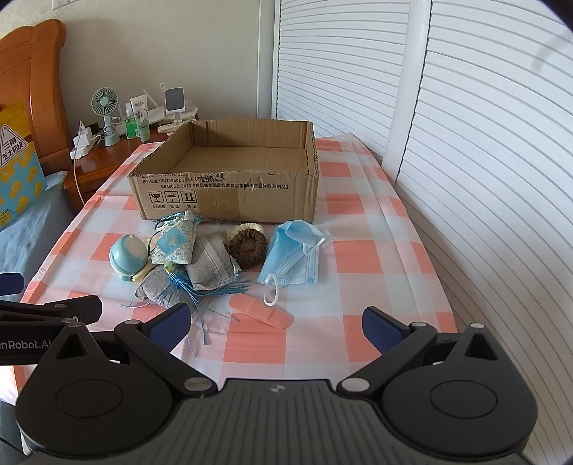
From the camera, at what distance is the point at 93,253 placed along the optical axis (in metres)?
0.31

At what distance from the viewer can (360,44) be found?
0.48 metres

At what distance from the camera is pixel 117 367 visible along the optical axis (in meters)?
0.06

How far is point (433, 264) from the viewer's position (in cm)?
44.9

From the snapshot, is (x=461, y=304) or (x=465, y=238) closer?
(x=465, y=238)

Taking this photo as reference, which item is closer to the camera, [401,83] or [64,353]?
[64,353]

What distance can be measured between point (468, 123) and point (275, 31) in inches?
34.99

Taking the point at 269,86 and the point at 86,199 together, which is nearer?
the point at 86,199

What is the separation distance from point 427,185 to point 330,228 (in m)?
0.22

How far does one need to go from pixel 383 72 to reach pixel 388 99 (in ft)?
0.21

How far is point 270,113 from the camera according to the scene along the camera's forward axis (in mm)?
1089

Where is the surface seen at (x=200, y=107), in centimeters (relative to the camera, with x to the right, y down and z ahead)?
(-33.3, -57.1, 97.7)

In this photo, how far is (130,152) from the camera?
67.7 centimetres

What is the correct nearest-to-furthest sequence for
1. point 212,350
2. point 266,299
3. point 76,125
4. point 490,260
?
point 212,350, point 266,299, point 490,260, point 76,125

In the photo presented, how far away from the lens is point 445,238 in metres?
0.41

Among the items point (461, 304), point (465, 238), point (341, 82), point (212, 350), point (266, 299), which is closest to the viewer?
point (212, 350)

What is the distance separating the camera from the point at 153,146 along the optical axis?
560 mm

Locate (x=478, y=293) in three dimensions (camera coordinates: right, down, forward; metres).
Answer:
(0.335, 0.082, 0.355)

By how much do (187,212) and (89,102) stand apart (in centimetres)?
93.5

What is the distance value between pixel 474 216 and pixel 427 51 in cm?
28.5

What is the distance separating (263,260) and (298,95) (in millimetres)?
761

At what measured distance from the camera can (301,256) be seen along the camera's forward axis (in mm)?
301

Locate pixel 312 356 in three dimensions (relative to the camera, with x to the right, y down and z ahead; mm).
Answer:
(29, 100, 224)
